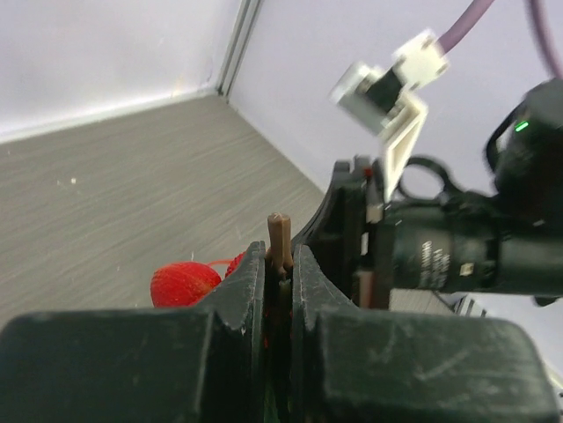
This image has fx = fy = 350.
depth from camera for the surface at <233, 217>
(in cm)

59.0

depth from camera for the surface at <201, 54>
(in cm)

73.0

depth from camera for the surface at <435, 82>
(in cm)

57.5

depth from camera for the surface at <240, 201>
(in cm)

61.9

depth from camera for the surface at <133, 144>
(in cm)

60.5

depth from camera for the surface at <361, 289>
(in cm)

19.5

